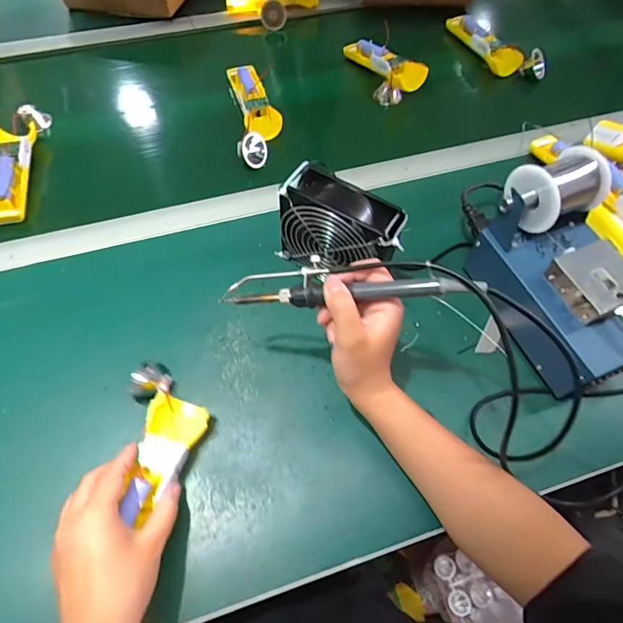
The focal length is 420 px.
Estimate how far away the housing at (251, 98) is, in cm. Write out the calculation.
Opposite edges: (241, 65), (270, 140)
Real size across the view ≈ 12.1 cm
Apparent size = √((270 − 241)² + (140 − 65)²) = 80 px
Distance = focal length × real size / apparent size = 420 × 12.1 / 80 = 63.5 cm
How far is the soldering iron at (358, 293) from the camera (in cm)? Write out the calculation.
Opposite edges: (228, 302), (486, 285)
Real size across the view ≈ 20.9 cm
Apparent size = √((486 − 228)² + (302 − 285)²) = 259 px
Distance = focal length × real size / apparent size = 420 × 20.9 / 259 = 33.9 cm
